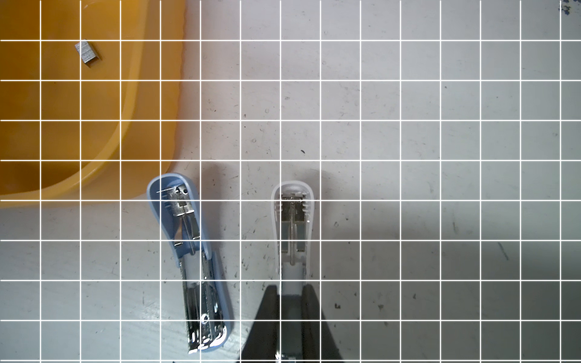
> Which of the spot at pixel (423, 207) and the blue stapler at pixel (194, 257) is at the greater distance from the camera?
the spot at pixel (423, 207)
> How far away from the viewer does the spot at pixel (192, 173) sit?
6.7 in
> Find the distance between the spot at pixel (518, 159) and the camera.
6.7 in
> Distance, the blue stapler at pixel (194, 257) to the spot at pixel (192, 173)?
2.6 in
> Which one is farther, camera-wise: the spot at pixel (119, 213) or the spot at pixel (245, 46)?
the spot at pixel (245, 46)
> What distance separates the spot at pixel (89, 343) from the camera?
5.6 in
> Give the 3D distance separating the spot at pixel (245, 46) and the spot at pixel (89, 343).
10.1 in
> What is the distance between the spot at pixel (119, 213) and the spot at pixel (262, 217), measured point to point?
4.6 in
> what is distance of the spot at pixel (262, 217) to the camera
6.3 in
